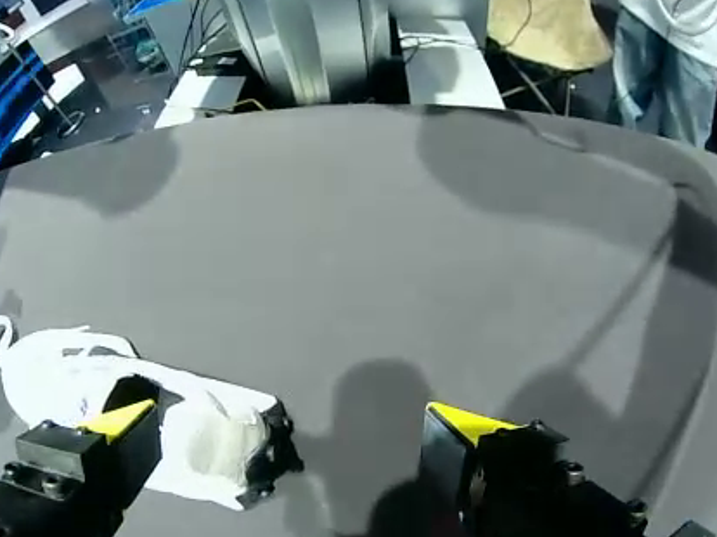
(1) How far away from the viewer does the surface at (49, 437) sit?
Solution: 2.0 in
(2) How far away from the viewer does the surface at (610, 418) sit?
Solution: 9.0 in
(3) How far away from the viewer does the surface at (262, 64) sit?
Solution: 27.6 in
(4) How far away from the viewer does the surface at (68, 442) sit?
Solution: 2.1 in
